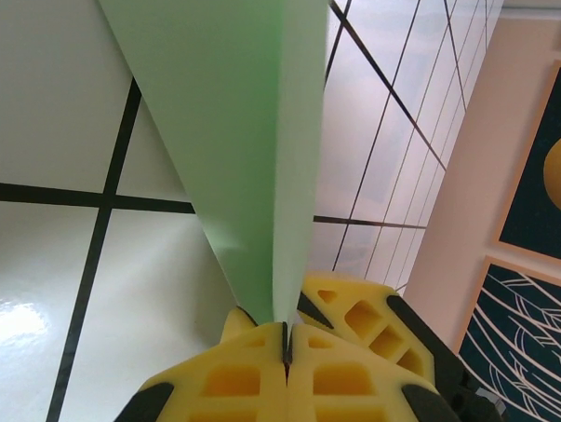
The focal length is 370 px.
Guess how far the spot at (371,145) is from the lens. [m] Roughly 0.267 m from the viewpoint.
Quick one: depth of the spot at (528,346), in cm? 60.9 cm.
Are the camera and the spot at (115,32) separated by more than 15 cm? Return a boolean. False
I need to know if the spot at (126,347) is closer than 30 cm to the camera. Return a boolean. True
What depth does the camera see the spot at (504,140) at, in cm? Approximately 63.0 cm.
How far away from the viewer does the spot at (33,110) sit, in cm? About 7.9 cm.
